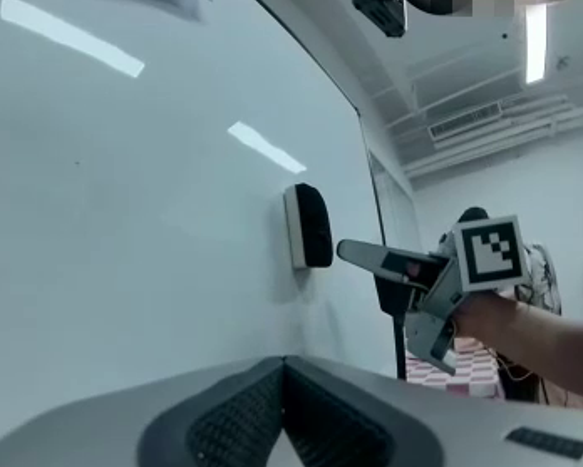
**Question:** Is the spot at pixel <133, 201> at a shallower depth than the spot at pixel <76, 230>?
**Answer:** nope

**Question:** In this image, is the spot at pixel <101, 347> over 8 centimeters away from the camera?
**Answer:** yep

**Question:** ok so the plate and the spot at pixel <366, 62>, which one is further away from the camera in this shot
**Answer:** not in this picture

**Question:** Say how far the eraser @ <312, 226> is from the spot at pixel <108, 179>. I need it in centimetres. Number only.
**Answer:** 21.8

